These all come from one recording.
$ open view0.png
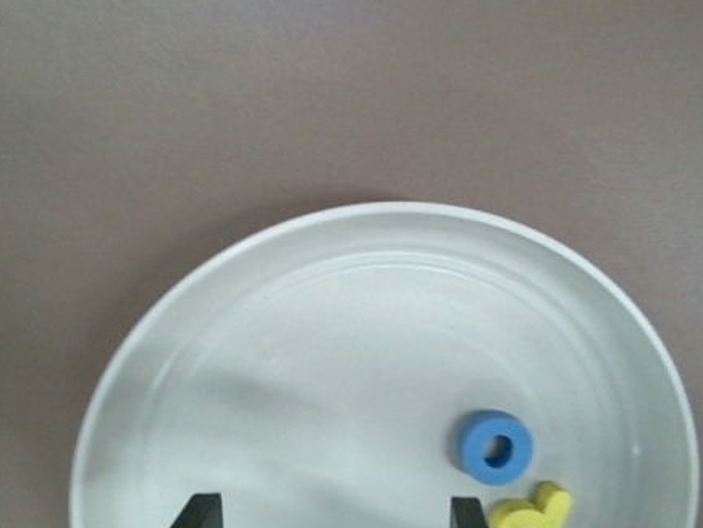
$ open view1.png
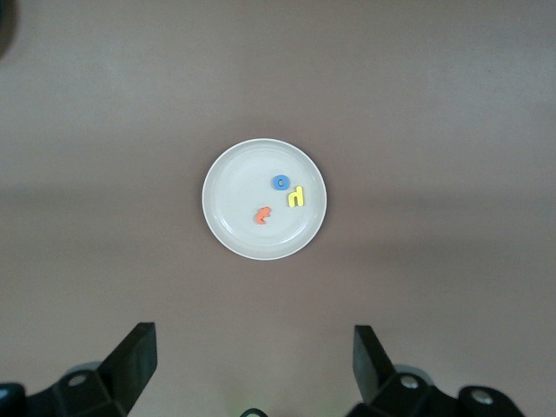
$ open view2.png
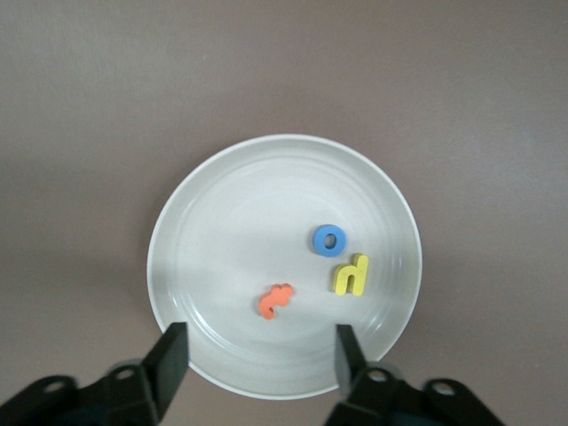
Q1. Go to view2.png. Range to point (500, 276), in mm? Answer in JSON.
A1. {"result_mm": 290}

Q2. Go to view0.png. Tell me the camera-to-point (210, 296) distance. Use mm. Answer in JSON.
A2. {"result_mm": 187}

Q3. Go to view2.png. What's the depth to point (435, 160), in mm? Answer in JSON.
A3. {"result_mm": 270}

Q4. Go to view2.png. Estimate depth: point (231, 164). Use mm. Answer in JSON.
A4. {"result_mm": 240}

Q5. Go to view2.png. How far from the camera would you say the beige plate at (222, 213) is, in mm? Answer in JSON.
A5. {"result_mm": 254}

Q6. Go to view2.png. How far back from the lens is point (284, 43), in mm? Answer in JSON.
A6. {"result_mm": 246}

